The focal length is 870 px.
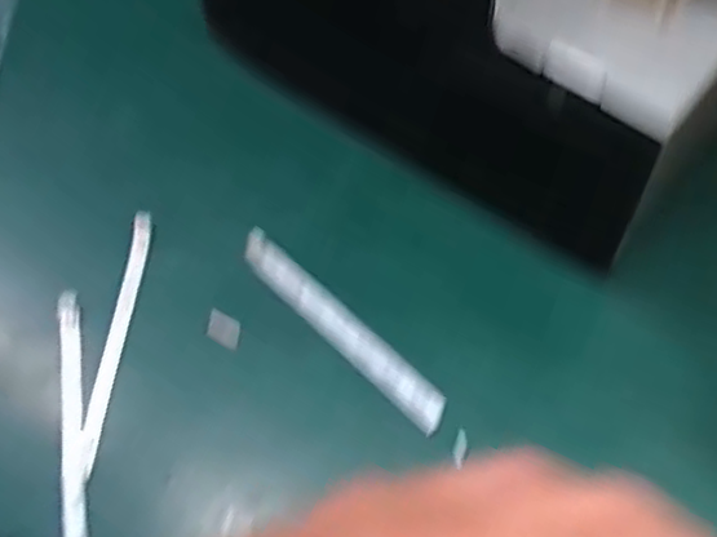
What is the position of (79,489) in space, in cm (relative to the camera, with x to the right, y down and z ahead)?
(-8.4, 6.7, 26.2)

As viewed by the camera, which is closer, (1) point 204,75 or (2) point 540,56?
(2) point 540,56

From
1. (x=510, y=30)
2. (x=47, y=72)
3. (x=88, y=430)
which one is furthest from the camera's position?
(x=47, y=72)

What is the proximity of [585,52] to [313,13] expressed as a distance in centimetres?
14.6

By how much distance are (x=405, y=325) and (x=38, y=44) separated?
0.200 m

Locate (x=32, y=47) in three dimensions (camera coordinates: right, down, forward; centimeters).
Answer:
(-13.5, -9.2, 35.9)

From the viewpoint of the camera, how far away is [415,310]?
0.957 ft

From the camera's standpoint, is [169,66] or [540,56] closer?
[540,56]

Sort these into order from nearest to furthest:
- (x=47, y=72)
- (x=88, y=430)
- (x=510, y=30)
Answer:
1. (x=510, y=30)
2. (x=88, y=430)
3. (x=47, y=72)

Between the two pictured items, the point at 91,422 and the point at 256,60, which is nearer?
the point at 91,422

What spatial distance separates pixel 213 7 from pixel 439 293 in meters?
0.139

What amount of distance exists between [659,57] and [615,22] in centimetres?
1.6

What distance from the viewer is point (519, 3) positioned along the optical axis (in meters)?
0.236

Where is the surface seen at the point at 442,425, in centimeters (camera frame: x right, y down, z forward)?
(2.6, 4.8, 27.0)

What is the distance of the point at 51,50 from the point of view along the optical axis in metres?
0.359

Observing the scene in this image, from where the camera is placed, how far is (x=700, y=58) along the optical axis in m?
0.236

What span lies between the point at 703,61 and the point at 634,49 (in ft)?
0.059

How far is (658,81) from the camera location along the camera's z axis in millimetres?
233

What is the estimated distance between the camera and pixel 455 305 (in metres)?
0.293

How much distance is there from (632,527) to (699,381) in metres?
0.118

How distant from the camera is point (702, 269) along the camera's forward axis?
11.53 inches

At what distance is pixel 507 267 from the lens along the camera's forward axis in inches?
11.87

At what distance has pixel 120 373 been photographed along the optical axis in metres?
0.283
